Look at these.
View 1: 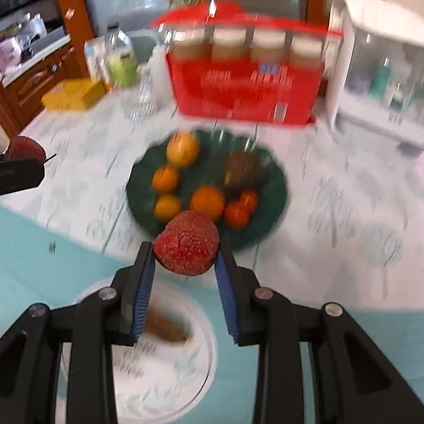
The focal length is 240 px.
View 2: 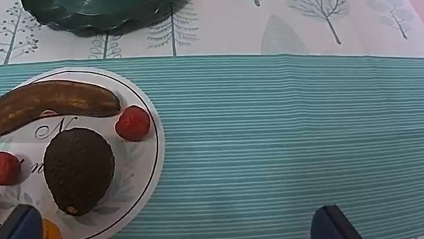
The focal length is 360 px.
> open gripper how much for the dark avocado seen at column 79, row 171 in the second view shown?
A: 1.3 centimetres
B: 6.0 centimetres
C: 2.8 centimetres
B: 6.0 centimetres
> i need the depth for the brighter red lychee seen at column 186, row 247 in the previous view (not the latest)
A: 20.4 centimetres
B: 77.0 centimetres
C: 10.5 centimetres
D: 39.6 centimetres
C: 10.5 centimetres
